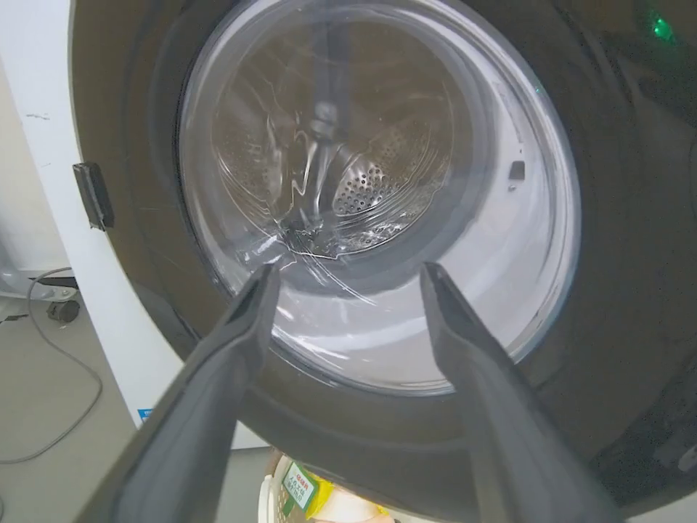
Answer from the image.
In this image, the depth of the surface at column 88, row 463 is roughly twenty-three inches.
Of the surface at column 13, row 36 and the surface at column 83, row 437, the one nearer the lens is the surface at column 13, row 36.
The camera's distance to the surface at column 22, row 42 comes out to eleven inches.
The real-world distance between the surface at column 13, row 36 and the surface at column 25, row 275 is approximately thirty-six inches.
